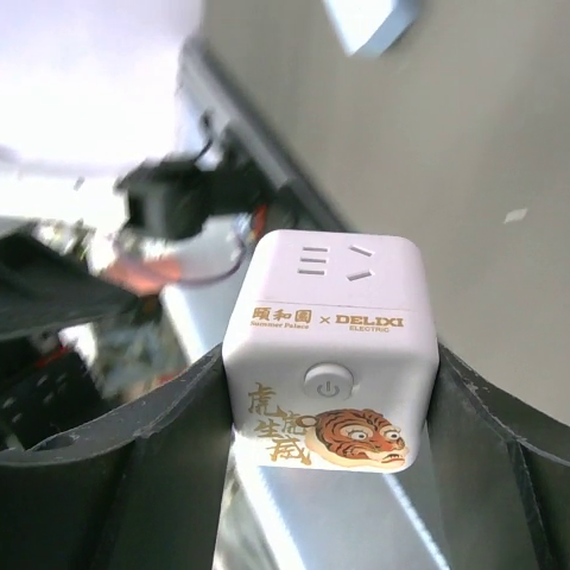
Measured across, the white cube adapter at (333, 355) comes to 2.1 inches.
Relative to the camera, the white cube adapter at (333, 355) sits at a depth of 4.5 inches.
